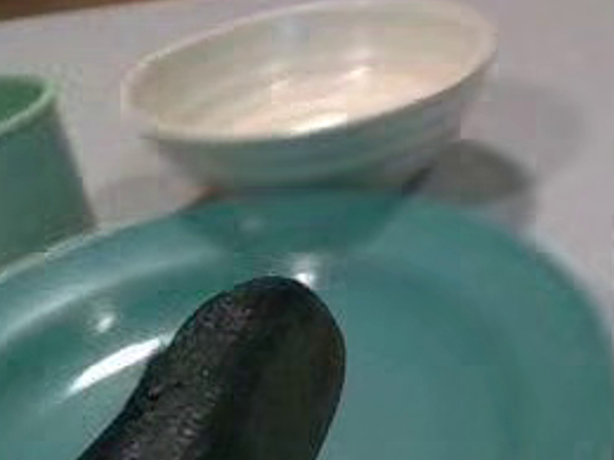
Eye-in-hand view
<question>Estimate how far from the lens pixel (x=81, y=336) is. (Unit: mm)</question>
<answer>356 mm</answer>
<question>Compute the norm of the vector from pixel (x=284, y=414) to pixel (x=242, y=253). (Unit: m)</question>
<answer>0.288 m</answer>
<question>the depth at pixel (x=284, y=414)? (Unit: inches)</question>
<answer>3.3 in</answer>
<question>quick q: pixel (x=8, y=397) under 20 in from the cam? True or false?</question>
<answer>true</answer>
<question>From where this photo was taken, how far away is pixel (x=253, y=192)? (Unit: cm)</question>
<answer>39.2 cm</answer>
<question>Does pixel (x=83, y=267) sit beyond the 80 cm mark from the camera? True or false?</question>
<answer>false</answer>
